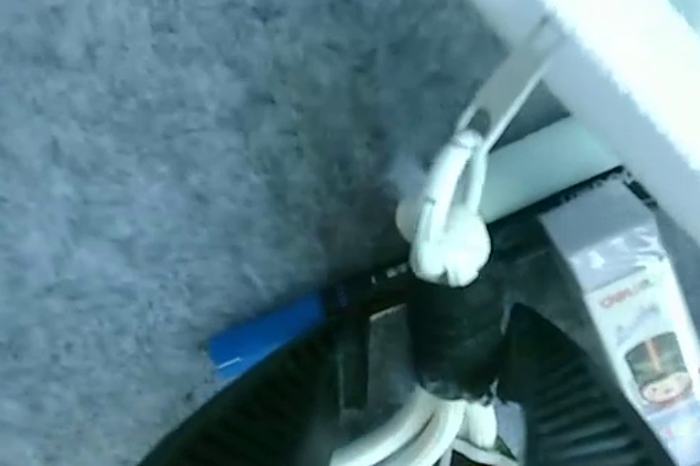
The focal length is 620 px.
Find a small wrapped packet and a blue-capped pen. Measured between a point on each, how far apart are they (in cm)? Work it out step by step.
Small wrapped packet: at (636, 331), depth ≈ 10.8 cm
Blue-capped pen: at (261, 334), depth ≈ 12.4 cm
Gap in the image plane ≈ 6.9 cm
Depth gap = 12.4 - 10.8 = 1.6 cm
Straight-line distance = √(gap in the image plane² + depth gap²) = √(6.9² + 1.6²) = 7.1 cm
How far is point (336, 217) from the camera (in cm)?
12.2
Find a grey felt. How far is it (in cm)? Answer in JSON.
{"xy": [158, 125], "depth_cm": 11.5}
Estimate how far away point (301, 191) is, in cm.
12.0
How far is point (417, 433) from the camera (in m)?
0.121
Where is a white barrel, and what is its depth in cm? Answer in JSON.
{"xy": [560, 154], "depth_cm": 11.1}
